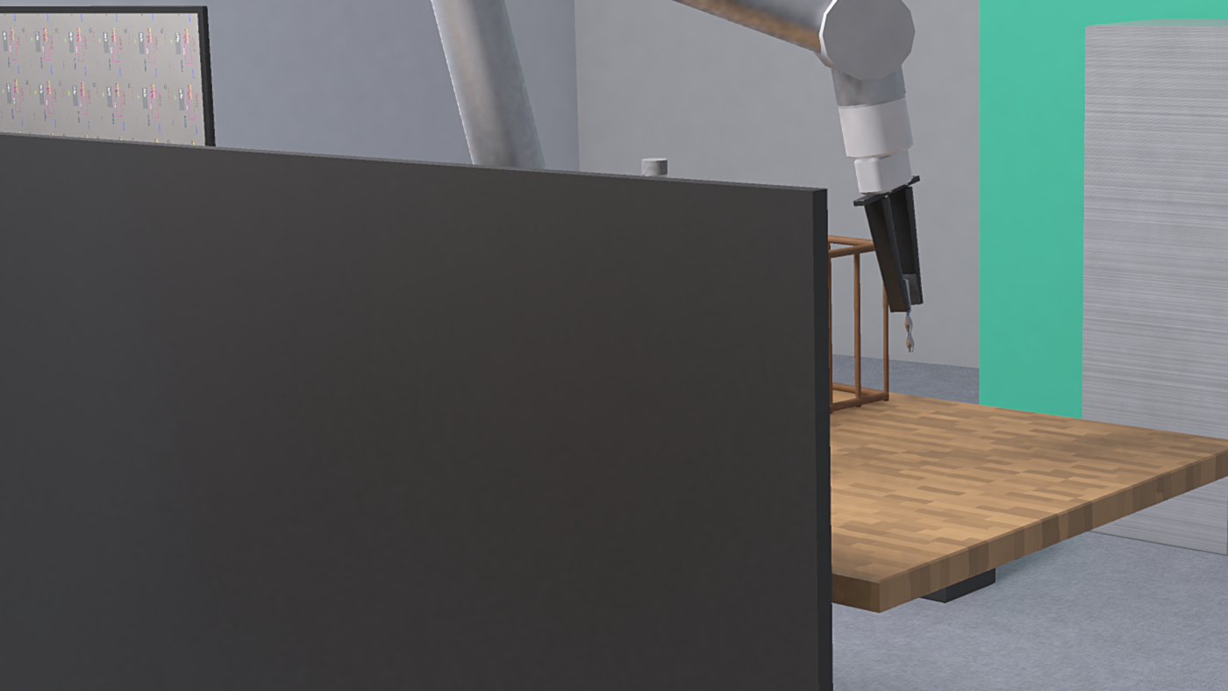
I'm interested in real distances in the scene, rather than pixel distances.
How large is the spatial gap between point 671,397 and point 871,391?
32.04 inches

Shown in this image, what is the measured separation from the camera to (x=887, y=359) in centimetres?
275.4

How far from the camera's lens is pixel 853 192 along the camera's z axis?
249.06 inches

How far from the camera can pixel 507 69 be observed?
2305 millimetres

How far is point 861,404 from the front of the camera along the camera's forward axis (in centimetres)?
273.3

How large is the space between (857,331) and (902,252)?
322 millimetres

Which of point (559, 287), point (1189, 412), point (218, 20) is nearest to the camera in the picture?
point (559, 287)

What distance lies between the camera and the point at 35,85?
9.579ft

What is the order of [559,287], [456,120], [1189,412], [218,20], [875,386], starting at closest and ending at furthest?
[559,287], [1189,412], [218,20], [875,386], [456,120]

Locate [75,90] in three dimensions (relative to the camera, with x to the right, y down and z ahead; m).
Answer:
(-0.670, -0.317, 2.872)

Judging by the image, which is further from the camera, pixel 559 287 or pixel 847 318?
pixel 847 318

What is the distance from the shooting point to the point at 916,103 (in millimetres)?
6170

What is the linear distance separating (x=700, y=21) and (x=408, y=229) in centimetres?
441.6

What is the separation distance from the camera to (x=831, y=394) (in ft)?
8.846

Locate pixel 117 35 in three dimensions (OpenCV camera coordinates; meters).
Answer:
(-0.604, -0.377, 2.806)

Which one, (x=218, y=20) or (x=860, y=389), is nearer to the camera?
(x=860, y=389)

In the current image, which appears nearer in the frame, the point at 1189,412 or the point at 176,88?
the point at 176,88

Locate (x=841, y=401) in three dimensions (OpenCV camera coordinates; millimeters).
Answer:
(268, 66, 2715)

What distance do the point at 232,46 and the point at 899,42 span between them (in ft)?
11.764

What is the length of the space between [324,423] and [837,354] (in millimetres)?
4205

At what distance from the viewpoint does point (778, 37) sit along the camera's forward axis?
2.329 meters

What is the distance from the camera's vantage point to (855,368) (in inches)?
107.33

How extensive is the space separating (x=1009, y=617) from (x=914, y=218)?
1.727m
